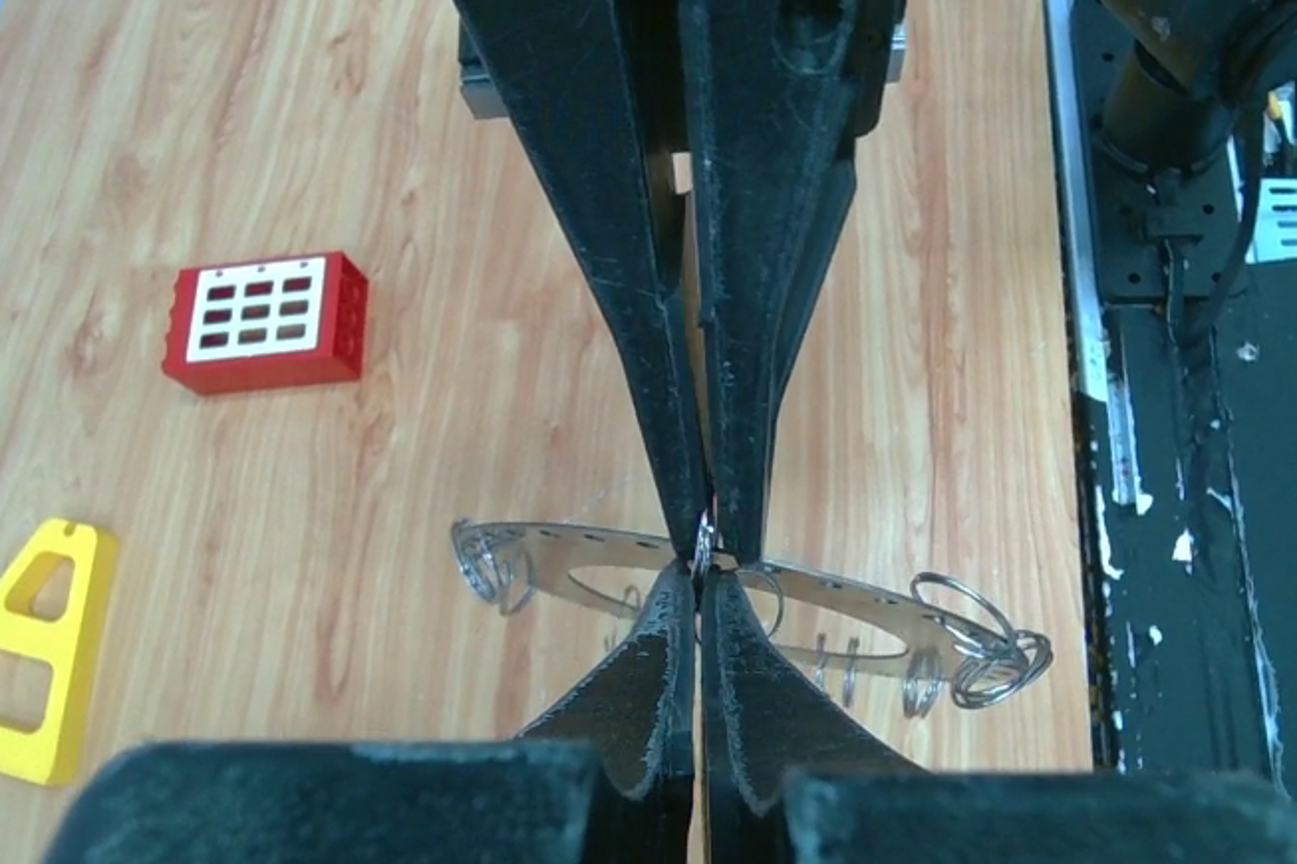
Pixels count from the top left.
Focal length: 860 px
Edge to edge, how wide is the red block at 269,316? The red block at 269,316 is roughly 6.9 cm across.
wondering how long the red block at 269,316 is The maximum extent of the red block at 269,316 is roughly 10.3 cm.
Please report the distance between the lens and the red block at 269,316. The red block at 269,316 has a depth from the camera of 45.4 cm.
